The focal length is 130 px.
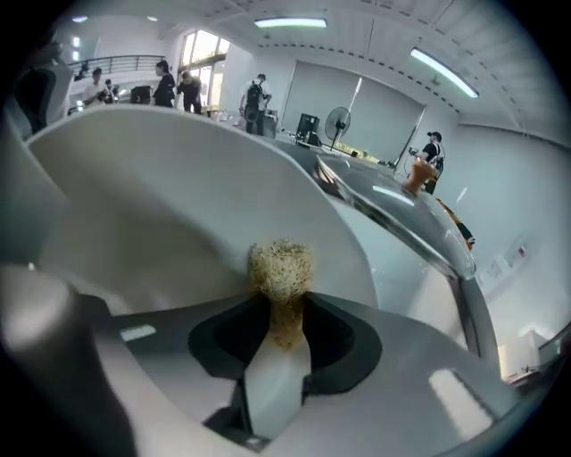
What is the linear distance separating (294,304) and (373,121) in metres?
4.140

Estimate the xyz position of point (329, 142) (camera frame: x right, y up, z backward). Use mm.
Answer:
(1125, 2229, -3200)

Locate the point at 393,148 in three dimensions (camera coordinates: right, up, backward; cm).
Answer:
(272.6, 196.9, -264.3)

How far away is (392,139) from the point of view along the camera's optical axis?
2.544m

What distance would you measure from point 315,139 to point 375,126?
5.873 feet

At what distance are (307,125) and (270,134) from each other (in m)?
1.084

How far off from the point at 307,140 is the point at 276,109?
6.041ft

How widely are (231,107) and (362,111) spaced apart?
152.38 inches

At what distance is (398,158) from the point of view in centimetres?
272.1

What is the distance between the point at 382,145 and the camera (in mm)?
2734

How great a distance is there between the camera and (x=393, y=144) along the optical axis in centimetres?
259.4

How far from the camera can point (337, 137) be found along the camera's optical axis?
104.21 inches

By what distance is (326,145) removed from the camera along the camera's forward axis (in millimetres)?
3282

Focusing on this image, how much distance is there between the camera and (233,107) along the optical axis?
329.2cm

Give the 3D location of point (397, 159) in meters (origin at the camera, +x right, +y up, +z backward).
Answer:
(2.886, 1.735, -2.747)

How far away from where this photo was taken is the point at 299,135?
267.3 centimetres

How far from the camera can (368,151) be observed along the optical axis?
117.55 inches
